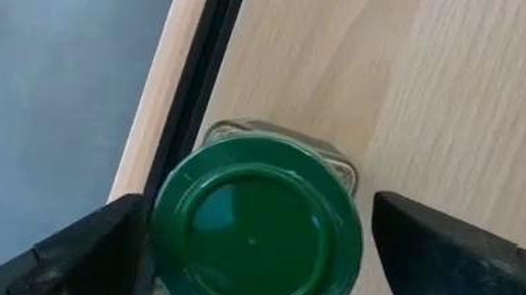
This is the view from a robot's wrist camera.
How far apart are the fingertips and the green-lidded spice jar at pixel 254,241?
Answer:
21 millimeters
